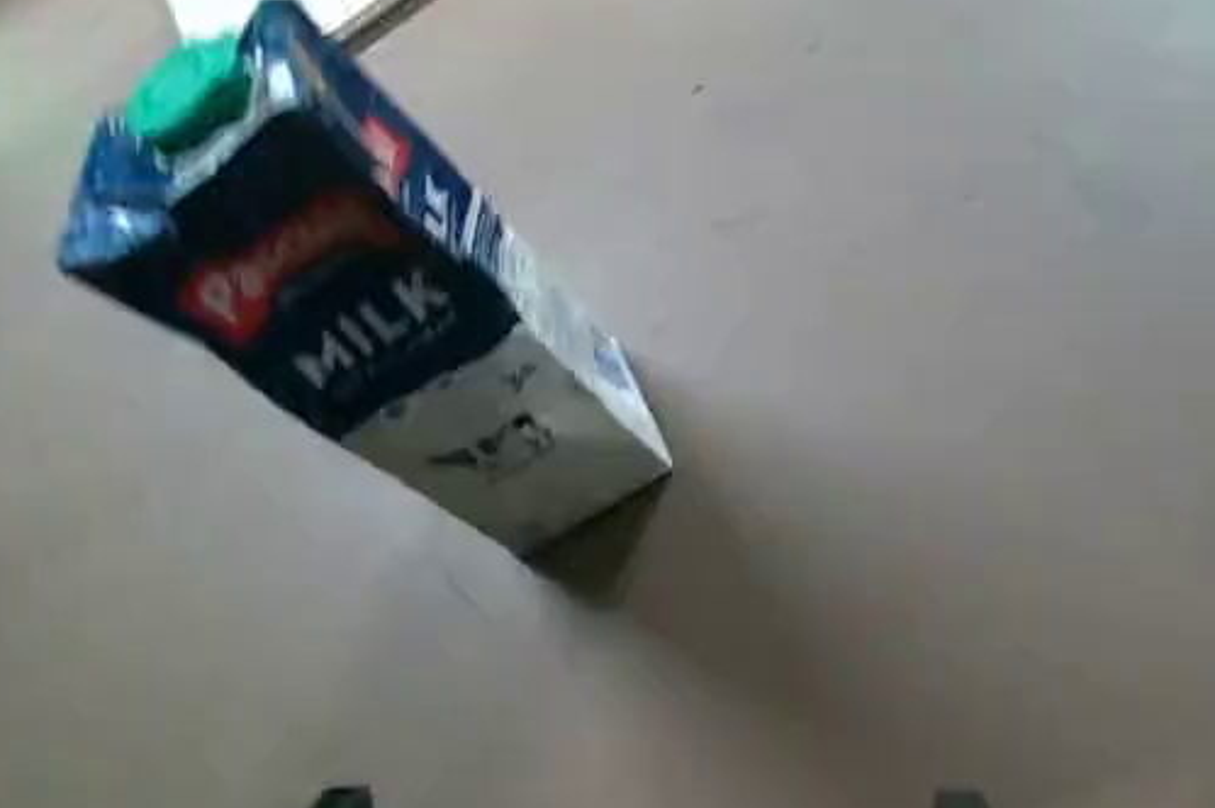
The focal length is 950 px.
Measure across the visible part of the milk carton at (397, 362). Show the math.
Real span ≈ 19.4 cm
Edge pixels: (135, 90), (563, 533)
Span in the image = √((563 − 135)² + (533 − 90)²) = 616 px
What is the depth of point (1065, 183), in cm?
36.2
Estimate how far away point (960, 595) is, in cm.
31.0
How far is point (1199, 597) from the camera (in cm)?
28.6
